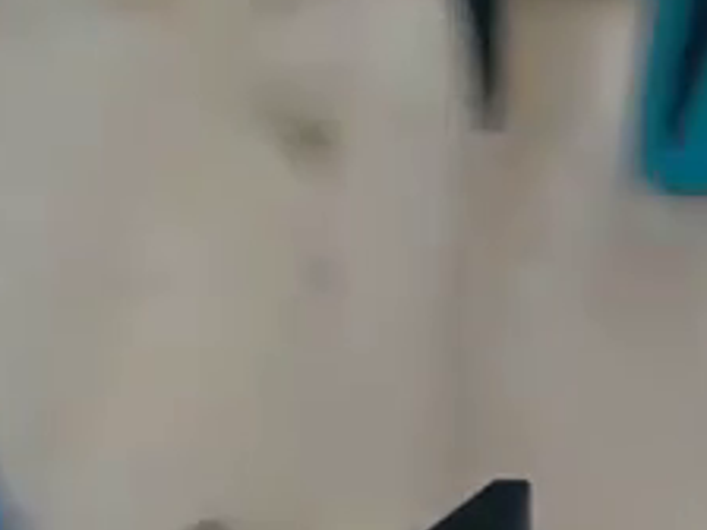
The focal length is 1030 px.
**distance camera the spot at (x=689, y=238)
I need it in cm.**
48.4

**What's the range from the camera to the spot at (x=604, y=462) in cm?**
39.5

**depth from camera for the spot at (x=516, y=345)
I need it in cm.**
43.6

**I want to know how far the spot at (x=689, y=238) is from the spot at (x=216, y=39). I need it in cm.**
27.0

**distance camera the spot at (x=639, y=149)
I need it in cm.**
50.8

